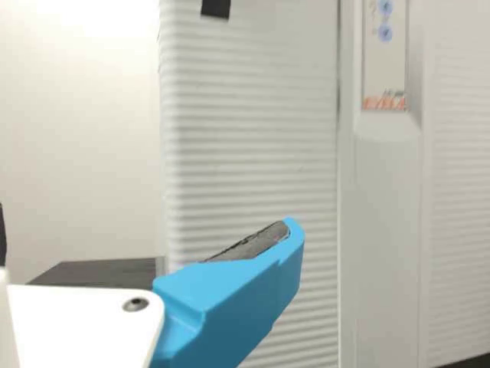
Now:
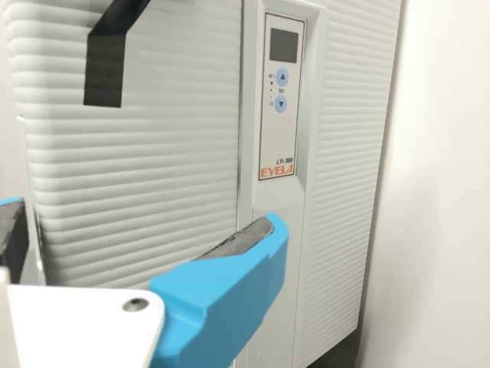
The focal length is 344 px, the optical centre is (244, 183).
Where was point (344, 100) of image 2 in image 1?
[463, 31]
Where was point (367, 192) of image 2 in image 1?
out of view
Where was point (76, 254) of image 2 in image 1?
[187, 153]
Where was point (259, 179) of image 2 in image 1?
[363, 109]
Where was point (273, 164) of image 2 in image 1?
[379, 95]
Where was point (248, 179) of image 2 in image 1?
[348, 108]
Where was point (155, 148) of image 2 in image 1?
[256, 64]
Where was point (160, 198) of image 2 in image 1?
[259, 112]
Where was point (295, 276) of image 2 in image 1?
[415, 231]
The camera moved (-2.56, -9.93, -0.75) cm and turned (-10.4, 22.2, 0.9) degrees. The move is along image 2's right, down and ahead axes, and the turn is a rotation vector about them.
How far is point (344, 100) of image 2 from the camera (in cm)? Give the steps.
Match in image 1: (463, 31)
Lens distortion: small
Corrected for the turn = (463, 31) rotated by (10.4, -22.2, -0.9) degrees = (315, -23)
Parallax in y = -23 - 100 = -123 px
Pixels from centre = -23 - 183 = -206 px
Depth = (focal length · move down - pixels from centre · move ahead) / parallax = (344 · (-9.93) - (-206) · (-0.75)) / (-123) = (-3415.92 - 154.5) / (-123) = -3570.42 / (-123) = 29.0 cm
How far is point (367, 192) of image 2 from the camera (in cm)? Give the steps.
Match in image 1: out of view, so can't triangulate
Depth by eye ≈ 34.2 cm
